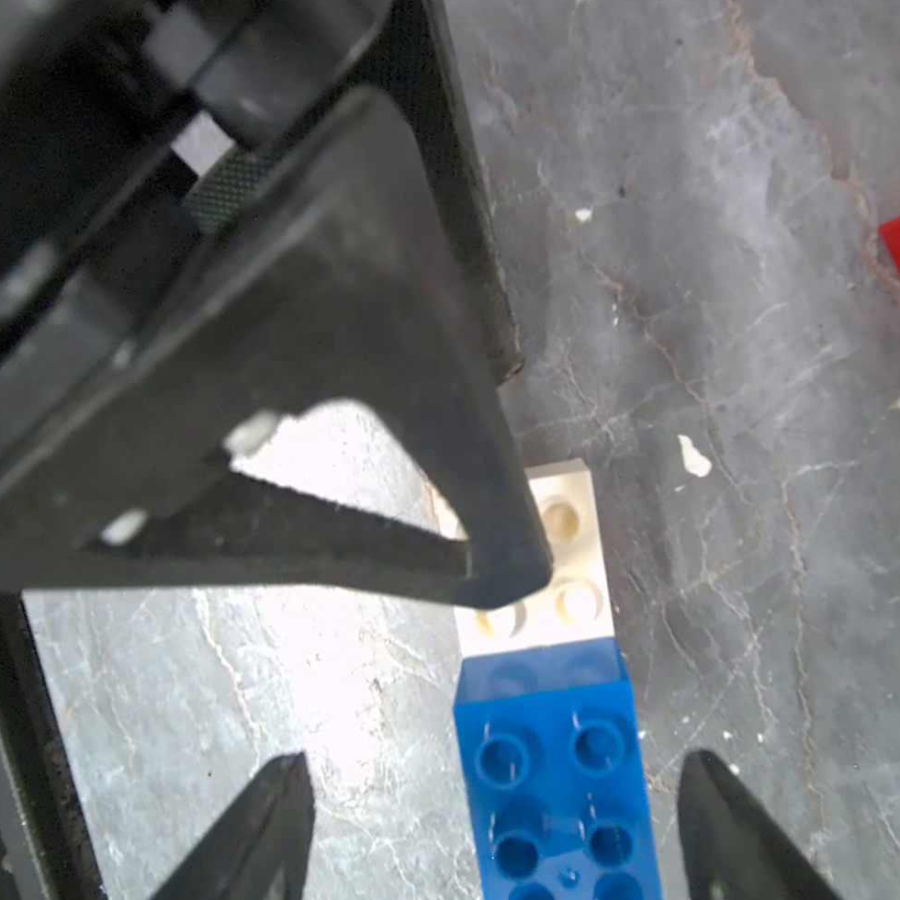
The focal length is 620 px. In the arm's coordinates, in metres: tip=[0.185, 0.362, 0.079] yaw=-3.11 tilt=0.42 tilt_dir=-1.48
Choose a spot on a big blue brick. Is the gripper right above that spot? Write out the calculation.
Big blue brick: at (542, 703)
Where the gripper would land: (497, 746)
Gap right in the picture ≈ 0.008 m
Gap up in the picture ≈ 0.007 m
Picture right, in the arm's axes = (cos(yaw), sin(yaw)) = (cos(-3.11), sin(-3.11)) = (-1.000, -0.032)
Picture up, in the arm's axes = (-sin(yaw), cos(yaw)) = (0.032, -1.000)
Move = gap right * picture right + gap up * picture up = 0.008 * (-1.000, -0.032) + 0.007 * (0.032, -1.000) = (-0.008, -0.007) m
New position = tip + move = (0.185, 0.362) + (-0.008, -0.007) = (0.177, 0.355) m
Length of the move = sqrt((-0.008)^2 + (-0.007)^2) = 0.011 m
Lined up (within 0.02 m)? 0.011 < 0.02, so yes
